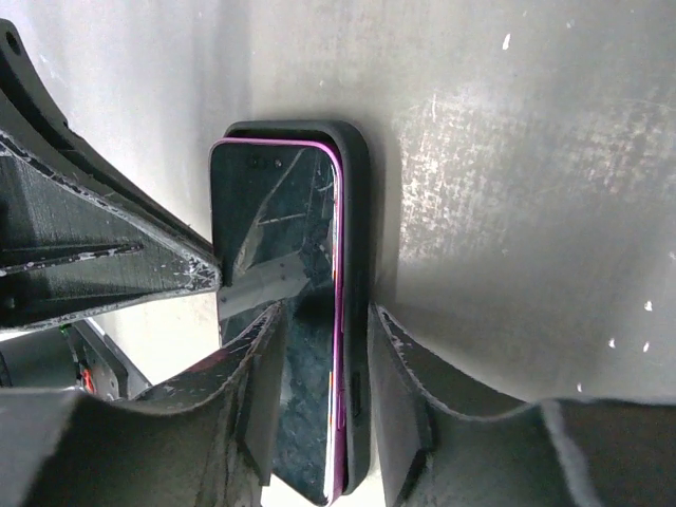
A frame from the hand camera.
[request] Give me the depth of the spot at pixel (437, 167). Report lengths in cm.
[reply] 12.3 centimeters
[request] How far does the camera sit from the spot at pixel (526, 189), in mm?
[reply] 108 millimeters
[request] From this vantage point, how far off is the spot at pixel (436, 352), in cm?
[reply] 13.7 centimeters
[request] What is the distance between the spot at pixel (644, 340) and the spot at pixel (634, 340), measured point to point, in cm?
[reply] 0.2 centimeters
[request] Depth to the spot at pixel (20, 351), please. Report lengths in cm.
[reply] 36.0 centimeters
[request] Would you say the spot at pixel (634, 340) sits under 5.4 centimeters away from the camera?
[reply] no
